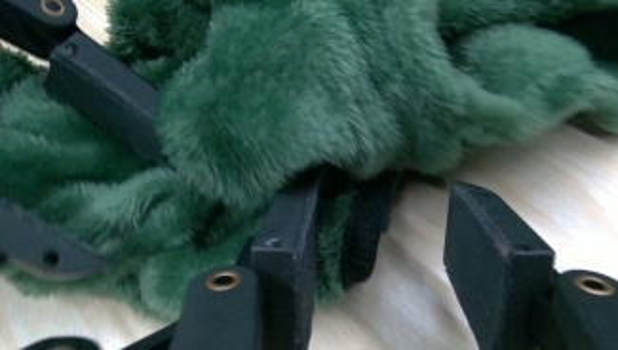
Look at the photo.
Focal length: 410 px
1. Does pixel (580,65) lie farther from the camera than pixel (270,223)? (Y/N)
Y
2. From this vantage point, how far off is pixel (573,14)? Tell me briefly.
Around 124 mm.
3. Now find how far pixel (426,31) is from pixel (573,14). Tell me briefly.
Around 62 mm, point to point.
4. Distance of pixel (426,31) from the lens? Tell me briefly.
I'd say 99 mm.
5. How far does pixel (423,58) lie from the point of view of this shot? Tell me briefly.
The camera is 98 mm from pixel (423,58).
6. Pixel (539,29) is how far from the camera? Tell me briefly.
Somewhere near 124 mm.
